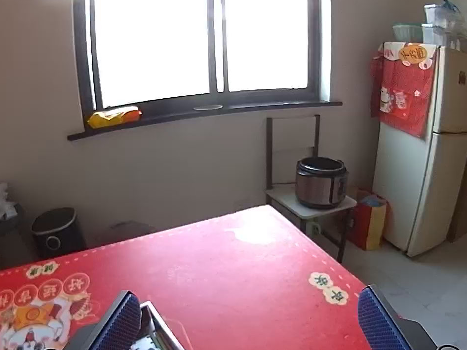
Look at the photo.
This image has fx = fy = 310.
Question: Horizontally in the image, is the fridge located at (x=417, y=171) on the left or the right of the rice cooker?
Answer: Right.

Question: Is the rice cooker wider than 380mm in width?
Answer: Nope.

